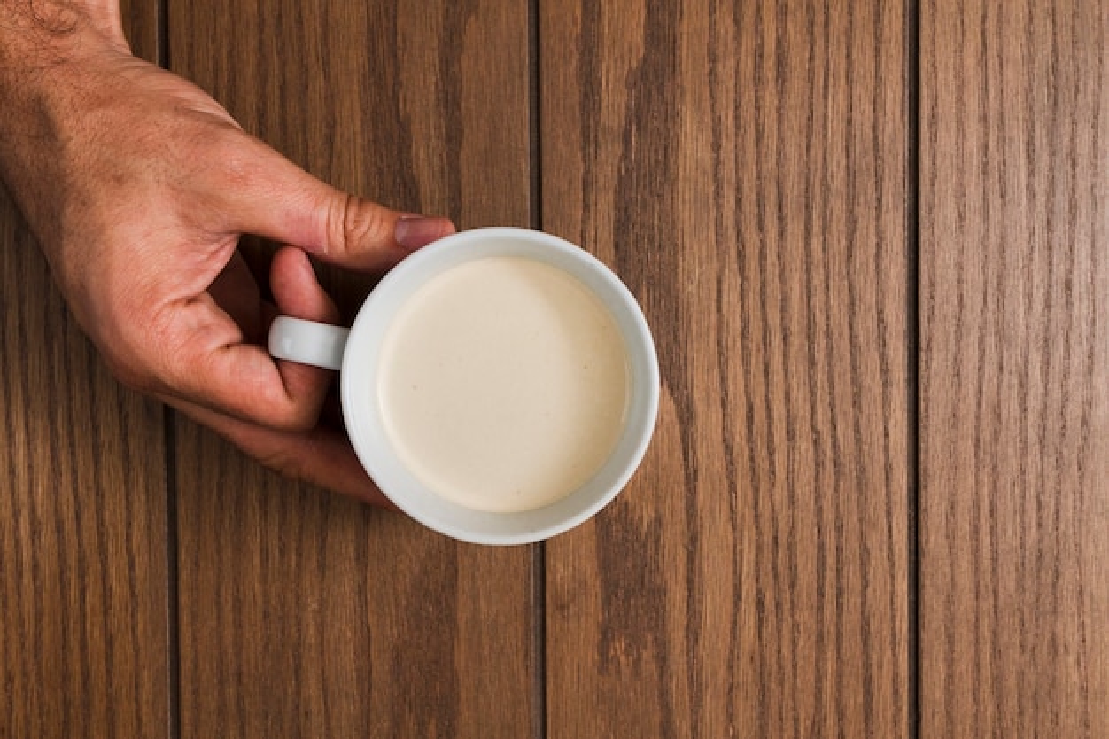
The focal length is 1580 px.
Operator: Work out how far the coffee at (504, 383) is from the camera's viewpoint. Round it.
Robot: 0.46 meters
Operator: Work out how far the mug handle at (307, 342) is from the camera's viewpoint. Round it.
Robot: 0.45 meters
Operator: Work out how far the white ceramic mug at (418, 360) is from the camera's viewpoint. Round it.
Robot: 0.46 meters
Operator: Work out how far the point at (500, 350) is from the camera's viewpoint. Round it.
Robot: 0.46 meters
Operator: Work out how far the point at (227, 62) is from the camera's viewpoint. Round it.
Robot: 0.51 meters
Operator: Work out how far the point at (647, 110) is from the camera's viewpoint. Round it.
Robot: 0.50 meters
